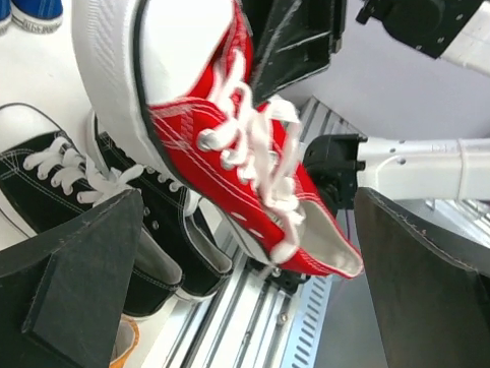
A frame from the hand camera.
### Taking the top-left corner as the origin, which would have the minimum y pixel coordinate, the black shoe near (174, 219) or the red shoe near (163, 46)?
the red shoe

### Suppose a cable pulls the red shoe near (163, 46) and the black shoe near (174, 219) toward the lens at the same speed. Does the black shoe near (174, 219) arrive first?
no

